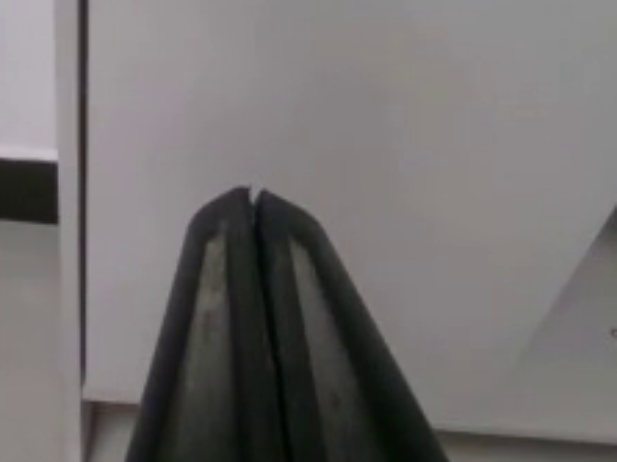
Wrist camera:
<question>Estimate depth: the spot at pixel <231, 9>.
a. 11.5 inches b. 3.2 inches c. 6.1 inches d. 21.8 inches</question>
<answer>a.</answer>
<question>Give me the depth of the spot at pixel <449, 114>.
a. 13.1 inches b. 58.1 inches c. 27.6 inches d. 122.5 inches</question>
<answer>a.</answer>
<question>Is distance camera to the spot at pixel <236, 92> smaller than 6.7 inches?
a. No b. Yes</question>
<answer>a.</answer>
<question>From the viewpoint of this shot, is the spot at pixel <131, 181> under 20 inches away?
a. Yes b. No</question>
<answer>a.</answer>
<question>What's the distance to the spot at pixel <601, 153> from the camera position?
a. 13.8 inches b. 19.5 inches</question>
<answer>a.</answer>
<question>i need the depth for the spot at pixel <92, 164>
a. 8.2 inches b. 21.0 inches c. 13.1 inches d. 5.1 inches</question>
<answer>c.</answer>
